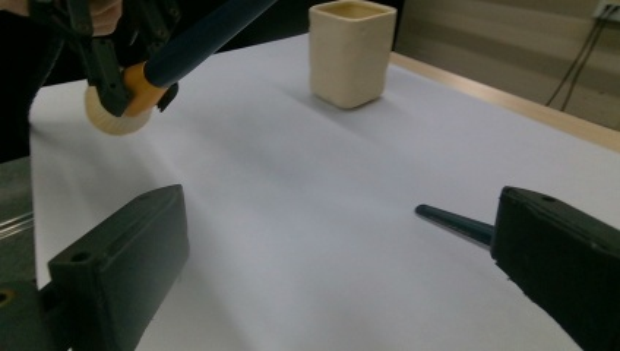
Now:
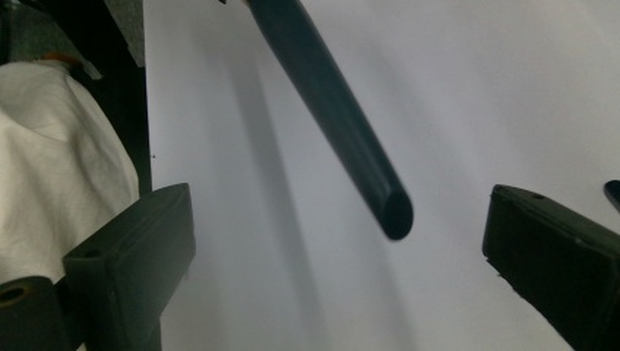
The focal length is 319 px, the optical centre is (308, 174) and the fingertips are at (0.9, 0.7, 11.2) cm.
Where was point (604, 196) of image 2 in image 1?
[416, 216]
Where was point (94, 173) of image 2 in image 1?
out of view
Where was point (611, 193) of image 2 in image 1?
[421, 213]
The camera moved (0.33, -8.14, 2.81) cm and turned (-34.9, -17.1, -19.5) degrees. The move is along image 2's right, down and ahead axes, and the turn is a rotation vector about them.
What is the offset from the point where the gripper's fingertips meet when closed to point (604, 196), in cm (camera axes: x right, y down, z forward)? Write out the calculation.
Same point in image 1: (416, 216)
Lens distortion: small
With the camera's turn undone = (416, 216) rotated by (34.9, 17.1, 19.5) degrees = (565, 67)
Disparity in y = 67 − 196 = -129 px
Pixels from centre = 67 − 174 = -107 px
Depth = (focal length × move down − pixels from centre × move ahead) / disparity = (319 × (-8.14) − (-107) × 2.81) / (-129) = (-2596.66 − (-300.67)) / (-129) = -2295.99 / (-129) = 17.8 cm
Right of the camera ≈ 16.7 cm
Down from the camera ≈ 1.2 cm
Offset = (right, down, depth) − fingertips = (16.7, 1.2, 17.8) − (0.9, 0.7, 11.2) = (15.8, 0.5, 6.6) cm
Between the fingers? no
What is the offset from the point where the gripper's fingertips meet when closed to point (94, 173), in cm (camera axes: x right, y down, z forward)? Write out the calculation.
Same point in image 1: out of view, so can't triangulate
Estimated depth ≈ 26.4 cm
Right of the camera ≈ -18.0 cm
Down from the camera ≈ -0.1 cm
Offset = (right, down, depth) − fingertips = (-18.0, -0.1, 26.4) − (0.9, 0.7, 11.2) = (-18.9, -0.8, 15.2) cm
Between the fingers? no
